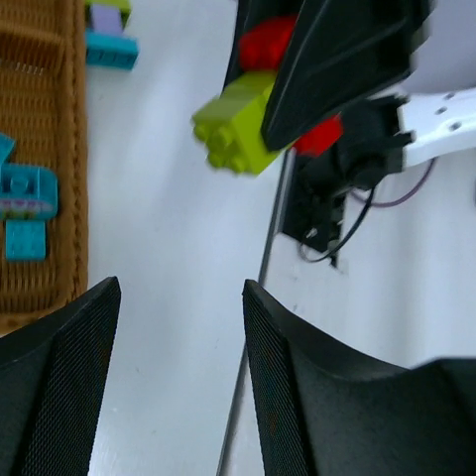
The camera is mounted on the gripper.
Measuring in pixels up from the bottom edge of the photo, is the yellow-green brick seen at x=228, y=123 at a greater height than the red lego seen at x=263, y=45?
(A) no (B) yes
=> A
If you scatter-plot the objects' pixel coordinates on matplotlib's default y-up axes without inverting them, which of the red lego seen at x=263, y=45 or the yellow-green brick seen at x=228, y=123 is plotted higher?
(A) the red lego (B) the yellow-green brick
=> B
